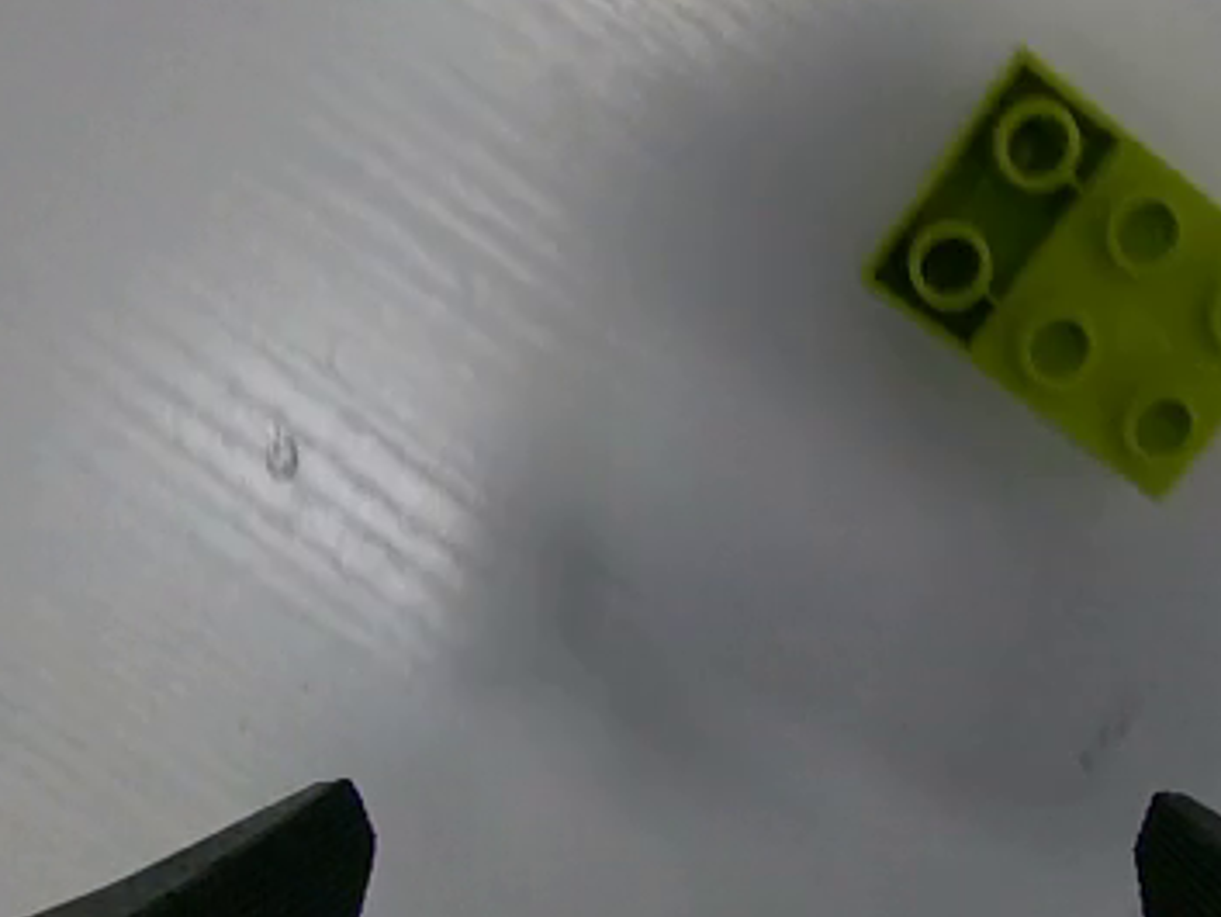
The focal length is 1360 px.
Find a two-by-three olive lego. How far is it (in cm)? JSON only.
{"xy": [1101, 271], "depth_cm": 14.9}
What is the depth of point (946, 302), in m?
0.151
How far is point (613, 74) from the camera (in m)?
0.162
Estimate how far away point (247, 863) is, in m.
0.118
